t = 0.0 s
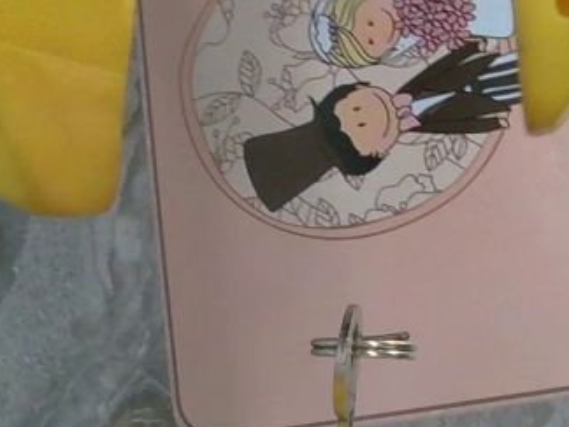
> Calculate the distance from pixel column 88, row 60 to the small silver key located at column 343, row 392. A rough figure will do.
53 mm
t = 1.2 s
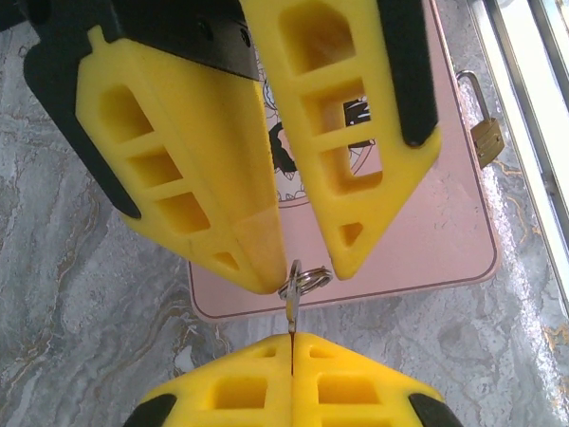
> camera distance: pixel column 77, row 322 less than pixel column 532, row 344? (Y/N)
N
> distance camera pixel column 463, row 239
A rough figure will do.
196 mm
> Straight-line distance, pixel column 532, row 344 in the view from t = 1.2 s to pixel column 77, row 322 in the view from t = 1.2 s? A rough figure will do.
376 mm
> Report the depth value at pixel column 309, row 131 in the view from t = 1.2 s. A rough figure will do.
66 mm
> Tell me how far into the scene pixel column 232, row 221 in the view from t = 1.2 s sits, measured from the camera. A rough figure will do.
83 mm
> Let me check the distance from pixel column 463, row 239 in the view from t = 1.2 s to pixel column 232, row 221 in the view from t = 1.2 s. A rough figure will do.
156 mm
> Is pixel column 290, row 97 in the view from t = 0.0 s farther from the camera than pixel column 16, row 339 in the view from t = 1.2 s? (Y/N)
N
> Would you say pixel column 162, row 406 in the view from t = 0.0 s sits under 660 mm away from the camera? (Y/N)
Y
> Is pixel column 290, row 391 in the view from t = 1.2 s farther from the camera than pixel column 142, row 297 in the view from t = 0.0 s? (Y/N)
N
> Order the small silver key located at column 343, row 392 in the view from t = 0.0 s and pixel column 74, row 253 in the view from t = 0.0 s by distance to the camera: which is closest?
the small silver key located at column 343, row 392 in the view from t = 0.0 s
